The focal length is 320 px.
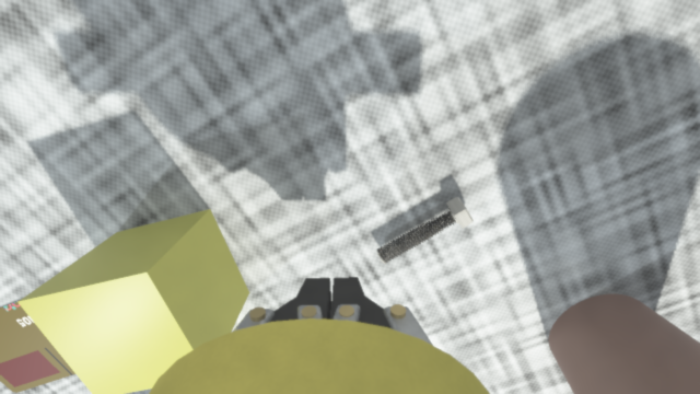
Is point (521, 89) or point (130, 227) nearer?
point (521, 89)

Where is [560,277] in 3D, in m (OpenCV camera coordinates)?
(0.103, 0.039, 0.158)

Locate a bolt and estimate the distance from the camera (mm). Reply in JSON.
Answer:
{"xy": [427, 231], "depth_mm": 140}

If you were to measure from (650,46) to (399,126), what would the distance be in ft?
0.311

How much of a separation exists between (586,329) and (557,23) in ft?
0.437

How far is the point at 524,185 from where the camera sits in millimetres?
140

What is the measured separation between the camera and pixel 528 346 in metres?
0.175

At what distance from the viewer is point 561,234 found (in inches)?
5.87

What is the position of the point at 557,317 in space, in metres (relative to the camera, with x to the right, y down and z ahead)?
(0.107, 0.063, 0.168)

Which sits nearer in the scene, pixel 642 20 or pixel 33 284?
pixel 642 20

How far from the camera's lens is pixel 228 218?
0.149 meters

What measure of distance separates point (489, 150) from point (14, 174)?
0.678 ft

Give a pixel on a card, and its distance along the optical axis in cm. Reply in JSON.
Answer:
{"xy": [26, 352], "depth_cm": 18.4}

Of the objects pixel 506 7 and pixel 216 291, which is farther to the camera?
pixel 216 291

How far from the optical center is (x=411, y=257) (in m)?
0.156

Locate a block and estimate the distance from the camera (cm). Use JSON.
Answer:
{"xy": [140, 302], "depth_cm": 10.8}

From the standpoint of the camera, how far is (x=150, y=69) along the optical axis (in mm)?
126

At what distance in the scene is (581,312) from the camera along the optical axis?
0.158m

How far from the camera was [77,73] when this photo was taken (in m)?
0.127

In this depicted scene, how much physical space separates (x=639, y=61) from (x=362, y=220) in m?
0.122
